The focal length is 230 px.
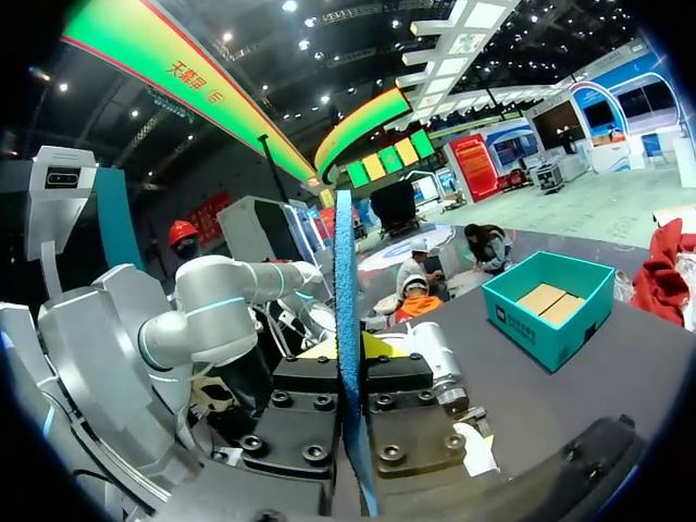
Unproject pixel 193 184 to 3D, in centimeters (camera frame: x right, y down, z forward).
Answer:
(-558.3, -230.5, 640.4)

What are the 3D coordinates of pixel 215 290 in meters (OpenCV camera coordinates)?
(-0.231, 0.068, 0.335)

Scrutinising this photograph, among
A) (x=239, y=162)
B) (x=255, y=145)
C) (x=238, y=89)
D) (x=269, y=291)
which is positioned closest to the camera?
(x=269, y=291)

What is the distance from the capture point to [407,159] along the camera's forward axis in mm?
7685

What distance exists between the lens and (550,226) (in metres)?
2.581

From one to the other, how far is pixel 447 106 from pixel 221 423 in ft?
33.990

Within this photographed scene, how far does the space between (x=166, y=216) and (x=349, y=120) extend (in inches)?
281.99

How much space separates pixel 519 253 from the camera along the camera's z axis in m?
2.460

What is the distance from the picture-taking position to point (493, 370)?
1.548 feet

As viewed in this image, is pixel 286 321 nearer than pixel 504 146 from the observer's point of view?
Yes

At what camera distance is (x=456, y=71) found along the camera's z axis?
552.4 cm

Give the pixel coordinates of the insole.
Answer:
(345, 283)

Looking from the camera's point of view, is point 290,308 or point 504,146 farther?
point 504,146

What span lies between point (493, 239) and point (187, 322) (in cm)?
278.8

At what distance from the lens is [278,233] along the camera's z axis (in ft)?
18.358

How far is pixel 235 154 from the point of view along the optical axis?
6743 millimetres

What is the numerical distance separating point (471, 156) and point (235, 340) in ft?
29.074

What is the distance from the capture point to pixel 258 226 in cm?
491.7

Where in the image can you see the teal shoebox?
(549, 310)
